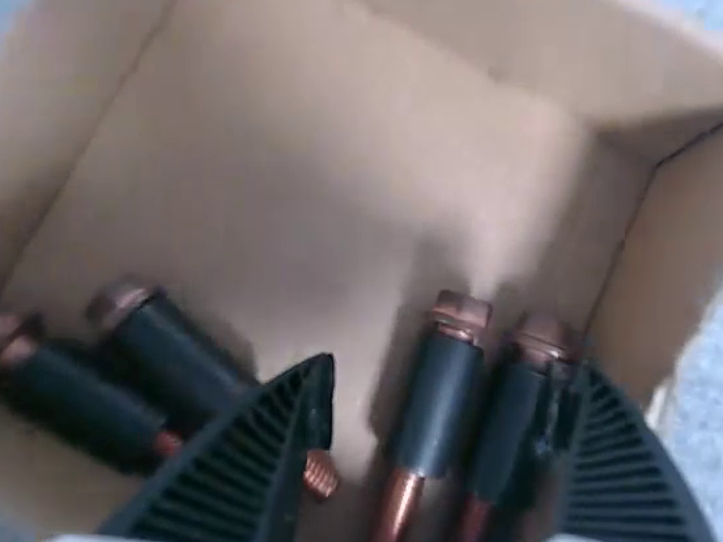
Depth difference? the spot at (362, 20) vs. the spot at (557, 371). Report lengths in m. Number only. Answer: 0.025
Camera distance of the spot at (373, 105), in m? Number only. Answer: 0.172
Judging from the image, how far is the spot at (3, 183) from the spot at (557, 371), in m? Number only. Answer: 0.139
